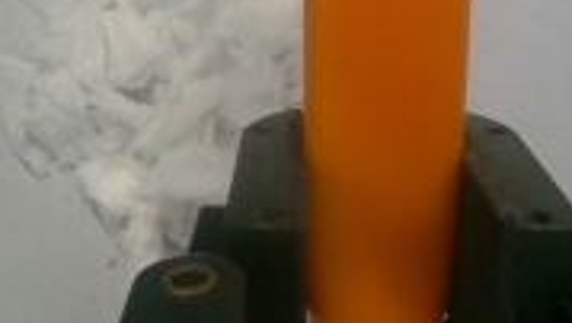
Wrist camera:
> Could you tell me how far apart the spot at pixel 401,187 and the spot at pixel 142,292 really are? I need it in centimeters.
around 3.6 cm
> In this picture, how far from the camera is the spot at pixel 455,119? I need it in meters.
around 0.089 m
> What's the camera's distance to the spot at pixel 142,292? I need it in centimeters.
around 7.1 cm
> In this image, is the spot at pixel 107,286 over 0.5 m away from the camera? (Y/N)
N
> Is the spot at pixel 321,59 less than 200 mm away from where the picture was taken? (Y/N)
Y
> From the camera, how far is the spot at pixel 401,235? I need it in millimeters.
around 91 mm
